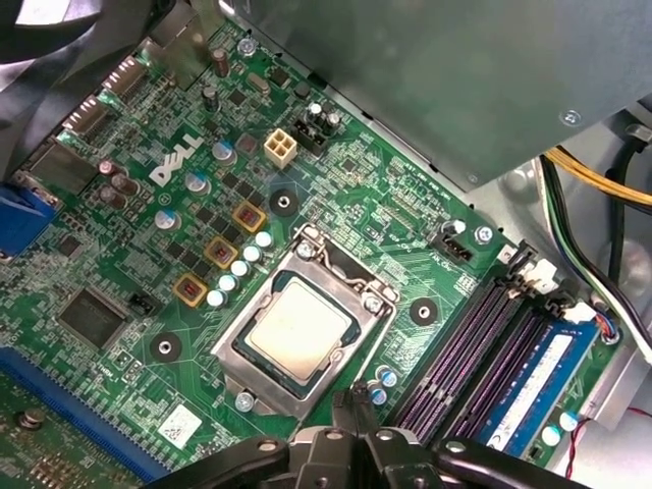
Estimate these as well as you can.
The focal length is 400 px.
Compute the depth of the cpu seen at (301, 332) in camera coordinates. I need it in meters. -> About 0.160 meters from the camera.
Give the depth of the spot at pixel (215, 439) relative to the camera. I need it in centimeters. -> It's roughly 15.7 centimeters from the lens.
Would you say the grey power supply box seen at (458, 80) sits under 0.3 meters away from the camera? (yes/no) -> yes
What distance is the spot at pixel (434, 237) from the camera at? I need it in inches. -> I'd estimate 6.9 inches.
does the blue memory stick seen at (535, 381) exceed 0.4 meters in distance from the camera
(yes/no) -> no
